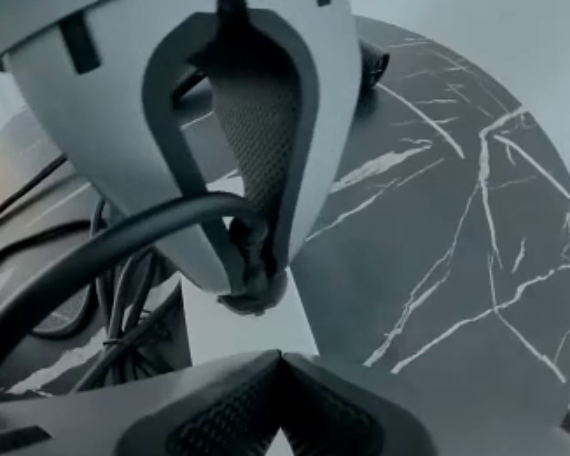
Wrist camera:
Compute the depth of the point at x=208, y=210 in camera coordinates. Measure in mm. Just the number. 83
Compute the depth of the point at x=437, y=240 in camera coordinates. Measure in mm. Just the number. 165
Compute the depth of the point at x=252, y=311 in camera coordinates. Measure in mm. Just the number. 120
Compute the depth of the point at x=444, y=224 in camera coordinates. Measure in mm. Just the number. 171
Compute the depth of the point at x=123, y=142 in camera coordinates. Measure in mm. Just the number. 69
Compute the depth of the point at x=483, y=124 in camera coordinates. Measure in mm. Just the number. 233
